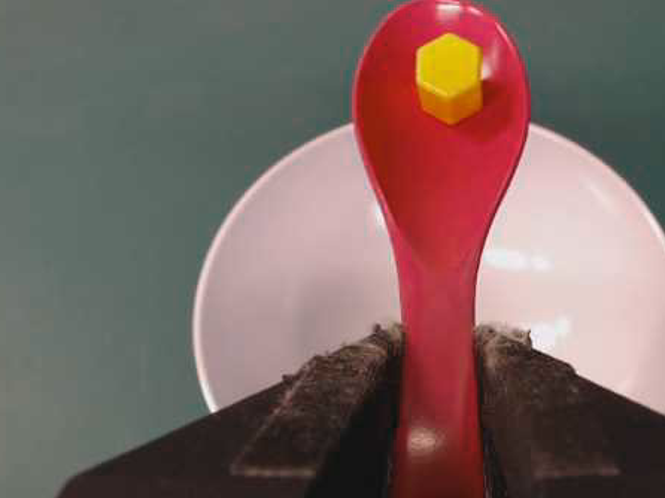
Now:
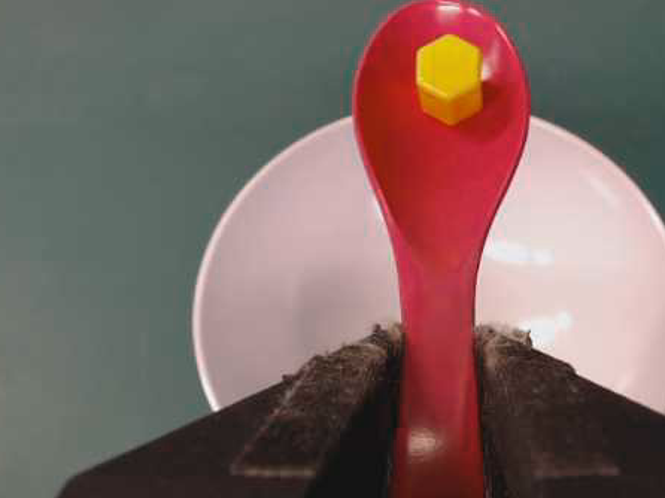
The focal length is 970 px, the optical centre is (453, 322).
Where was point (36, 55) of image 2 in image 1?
[36, 62]
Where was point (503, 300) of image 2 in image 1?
[503, 301]
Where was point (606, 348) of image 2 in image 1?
[605, 350]
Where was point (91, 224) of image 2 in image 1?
[92, 229]
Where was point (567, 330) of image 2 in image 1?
[566, 335]
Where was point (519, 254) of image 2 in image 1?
[518, 260]
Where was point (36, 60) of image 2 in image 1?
[36, 66]
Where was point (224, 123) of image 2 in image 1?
[224, 128]
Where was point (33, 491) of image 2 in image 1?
[36, 495]
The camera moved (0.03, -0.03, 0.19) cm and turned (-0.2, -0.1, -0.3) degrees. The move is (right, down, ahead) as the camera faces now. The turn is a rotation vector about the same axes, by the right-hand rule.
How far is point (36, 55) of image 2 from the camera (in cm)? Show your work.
Match in image 1: (36, 62)
Lens distortion: small
With the camera's turn undone = (36, 62) rotated by (0.2, 0.1, 0.3) degrees = (39, 56)
Parallax in x = 39 - 36 = 3 px, too small to triangulate
Depth ≈ 43.7 cm
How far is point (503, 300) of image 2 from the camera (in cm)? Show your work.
Match in image 1: (503, 301)
Lens distortion: small
With the camera's turn undone = (503, 301) rotated by (0.2, 0.1, 0.3) degrees = (505, 298)
Parallax in x = 505 - 503 = 2 px, too small to triangulate
Depth ≈ 37.1 cm
